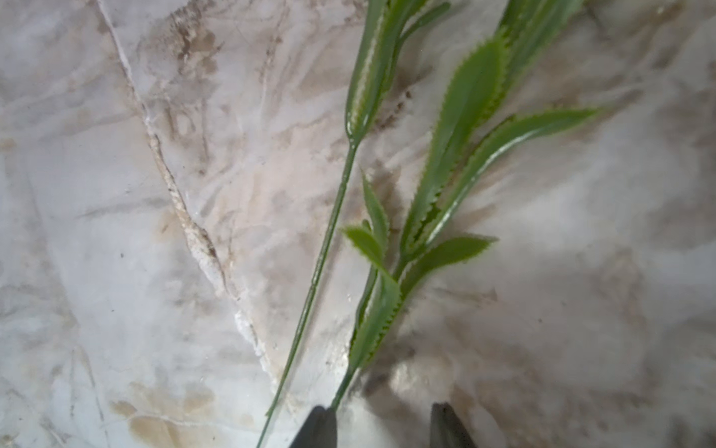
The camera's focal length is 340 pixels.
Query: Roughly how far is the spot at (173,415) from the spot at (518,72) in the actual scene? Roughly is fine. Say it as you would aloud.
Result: seventeen centimetres
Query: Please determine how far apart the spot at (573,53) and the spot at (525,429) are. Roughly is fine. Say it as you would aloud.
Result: ten centimetres
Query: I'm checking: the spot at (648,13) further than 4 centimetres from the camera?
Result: yes
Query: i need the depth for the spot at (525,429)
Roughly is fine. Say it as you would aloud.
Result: nine centimetres
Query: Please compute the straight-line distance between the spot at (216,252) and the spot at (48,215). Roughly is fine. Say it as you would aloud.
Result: ten centimetres
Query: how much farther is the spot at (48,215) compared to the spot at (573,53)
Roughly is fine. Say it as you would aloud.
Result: nine centimetres
